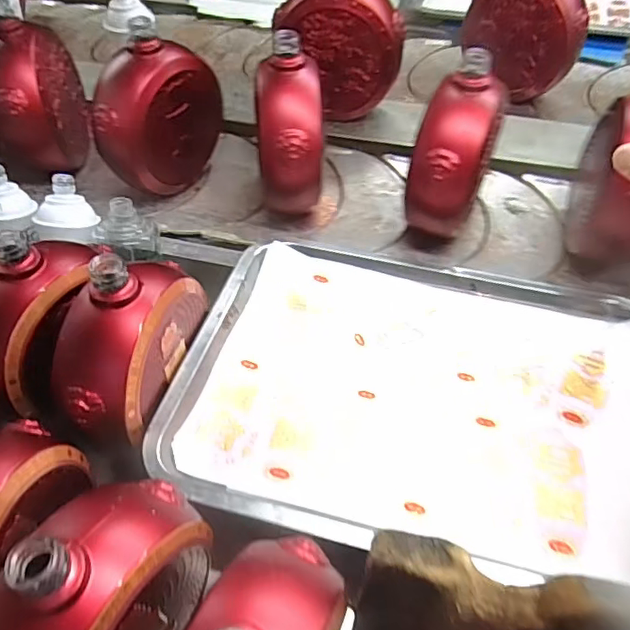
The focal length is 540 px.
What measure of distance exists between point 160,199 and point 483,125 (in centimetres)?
33.7

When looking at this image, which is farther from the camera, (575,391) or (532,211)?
(532,211)

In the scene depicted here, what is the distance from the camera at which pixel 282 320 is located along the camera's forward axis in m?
0.440

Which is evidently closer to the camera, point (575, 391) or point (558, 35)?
point (575, 391)

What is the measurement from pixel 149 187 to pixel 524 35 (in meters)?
0.460

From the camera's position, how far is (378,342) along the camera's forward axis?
0.431 metres

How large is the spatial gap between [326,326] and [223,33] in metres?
0.601

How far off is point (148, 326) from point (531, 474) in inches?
10.54

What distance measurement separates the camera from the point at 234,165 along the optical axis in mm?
633

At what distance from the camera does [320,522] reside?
12.37 inches

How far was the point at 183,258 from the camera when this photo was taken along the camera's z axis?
50.4 centimetres

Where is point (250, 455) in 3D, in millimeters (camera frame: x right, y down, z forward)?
(-43, 95, 356)

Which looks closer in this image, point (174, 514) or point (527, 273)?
point (174, 514)

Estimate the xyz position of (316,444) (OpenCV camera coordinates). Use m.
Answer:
(0.001, 0.089, 0.366)

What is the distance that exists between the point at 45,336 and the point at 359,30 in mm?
435

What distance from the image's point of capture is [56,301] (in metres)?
0.359

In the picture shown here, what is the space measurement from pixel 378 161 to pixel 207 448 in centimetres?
40.2

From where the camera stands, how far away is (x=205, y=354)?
0.400m

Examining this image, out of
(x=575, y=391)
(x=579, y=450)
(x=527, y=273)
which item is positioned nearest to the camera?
(x=579, y=450)

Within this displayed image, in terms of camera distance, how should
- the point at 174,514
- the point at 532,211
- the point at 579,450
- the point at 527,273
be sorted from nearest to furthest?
1. the point at 174,514
2. the point at 579,450
3. the point at 527,273
4. the point at 532,211

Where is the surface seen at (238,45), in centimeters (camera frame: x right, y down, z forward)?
(-11.1, -39.0, 82.1)

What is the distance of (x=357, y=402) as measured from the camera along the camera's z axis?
1.285ft

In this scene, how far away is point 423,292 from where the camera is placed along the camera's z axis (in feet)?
1.521
